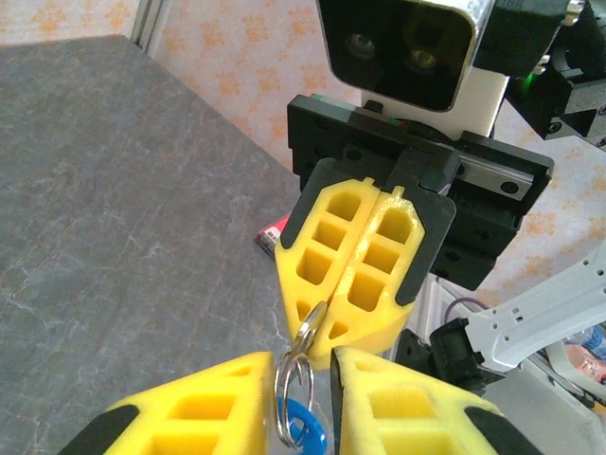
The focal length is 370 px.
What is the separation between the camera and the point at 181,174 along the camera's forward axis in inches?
22.64

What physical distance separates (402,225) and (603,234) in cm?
72.6

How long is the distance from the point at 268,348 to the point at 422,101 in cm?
40.5

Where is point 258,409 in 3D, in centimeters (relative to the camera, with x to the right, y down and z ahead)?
(-0.7, 3.3, 6.8)

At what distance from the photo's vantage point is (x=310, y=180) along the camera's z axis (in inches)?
5.31

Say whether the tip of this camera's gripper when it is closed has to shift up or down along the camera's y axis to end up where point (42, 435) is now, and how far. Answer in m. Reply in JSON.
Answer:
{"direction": "down", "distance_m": 0.133}

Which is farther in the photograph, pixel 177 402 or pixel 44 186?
pixel 44 186

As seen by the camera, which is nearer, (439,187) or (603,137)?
(439,187)

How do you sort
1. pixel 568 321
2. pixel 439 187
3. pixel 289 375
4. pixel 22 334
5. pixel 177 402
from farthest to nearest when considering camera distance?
pixel 568 321
pixel 22 334
pixel 439 187
pixel 289 375
pixel 177 402

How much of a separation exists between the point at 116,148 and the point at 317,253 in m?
0.506

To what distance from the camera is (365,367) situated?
0.080 m

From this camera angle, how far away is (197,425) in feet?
0.193

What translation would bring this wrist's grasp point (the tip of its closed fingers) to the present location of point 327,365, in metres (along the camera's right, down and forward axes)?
(0.008, 0.010, 0.027)

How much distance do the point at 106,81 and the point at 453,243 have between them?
0.646 m

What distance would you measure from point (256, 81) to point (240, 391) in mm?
754

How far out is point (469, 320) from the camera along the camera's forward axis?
0.486 m

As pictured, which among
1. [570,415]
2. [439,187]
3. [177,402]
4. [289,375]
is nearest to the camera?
[177,402]

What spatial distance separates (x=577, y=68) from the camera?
7.22 inches

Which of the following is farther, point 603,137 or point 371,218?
point 603,137

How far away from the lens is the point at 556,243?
68.7 centimetres

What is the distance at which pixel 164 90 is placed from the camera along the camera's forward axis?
0.687 meters

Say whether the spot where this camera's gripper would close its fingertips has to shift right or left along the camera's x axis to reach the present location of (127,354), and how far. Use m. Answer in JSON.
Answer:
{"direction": "left", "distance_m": 0.173}

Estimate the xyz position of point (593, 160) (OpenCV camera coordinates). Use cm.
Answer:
(48.2, -11.0, 60.2)

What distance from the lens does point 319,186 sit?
134 millimetres

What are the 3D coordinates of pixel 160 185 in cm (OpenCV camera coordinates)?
(-19.9, -6.2, 53.7)

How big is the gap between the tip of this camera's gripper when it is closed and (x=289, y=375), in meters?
0.012
